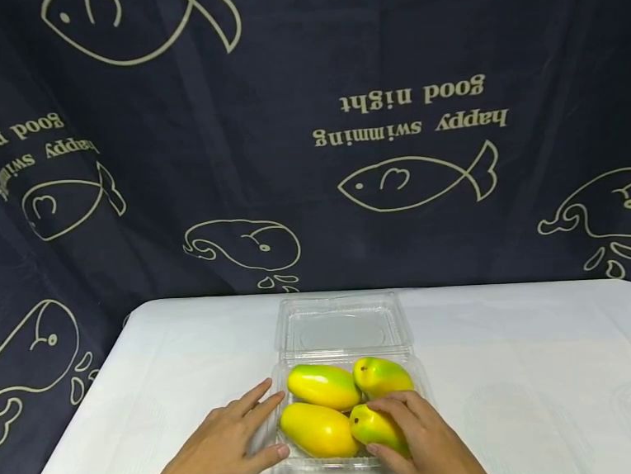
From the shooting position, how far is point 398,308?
734mm

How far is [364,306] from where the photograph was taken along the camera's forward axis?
0.744 m

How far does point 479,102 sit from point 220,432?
56.2 cm

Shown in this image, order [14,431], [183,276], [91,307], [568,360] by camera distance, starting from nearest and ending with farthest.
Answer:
1. [14,431]
2. [568,360]
3. [91,307]
4. [183,276]

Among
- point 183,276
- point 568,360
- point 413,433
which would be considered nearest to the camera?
point 413,433

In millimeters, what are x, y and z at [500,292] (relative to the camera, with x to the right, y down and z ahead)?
(354, 120, 762)

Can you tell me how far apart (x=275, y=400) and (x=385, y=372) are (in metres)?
0.155

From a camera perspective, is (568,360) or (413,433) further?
(568,360)

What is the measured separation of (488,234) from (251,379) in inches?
18.95

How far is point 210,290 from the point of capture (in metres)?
0.812

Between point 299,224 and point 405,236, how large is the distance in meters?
0.181

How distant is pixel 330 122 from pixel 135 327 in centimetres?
58.7

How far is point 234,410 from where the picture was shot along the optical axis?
0.494 metres

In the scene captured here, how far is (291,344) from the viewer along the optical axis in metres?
0.686

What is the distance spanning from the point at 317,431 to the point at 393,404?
118mm

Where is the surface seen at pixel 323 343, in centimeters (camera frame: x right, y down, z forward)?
(1.5, 21.3, 68.5)

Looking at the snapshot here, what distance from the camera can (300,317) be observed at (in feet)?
2.421

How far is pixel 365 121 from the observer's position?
0.521m

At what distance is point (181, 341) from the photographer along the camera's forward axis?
2.306 ft

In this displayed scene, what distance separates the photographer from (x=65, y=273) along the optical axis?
2.063 feet

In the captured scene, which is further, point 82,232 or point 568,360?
point 82,232

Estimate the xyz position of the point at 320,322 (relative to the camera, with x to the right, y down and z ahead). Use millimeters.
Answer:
(9, 180, 723)

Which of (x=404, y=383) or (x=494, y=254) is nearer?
(x=404, y=383)
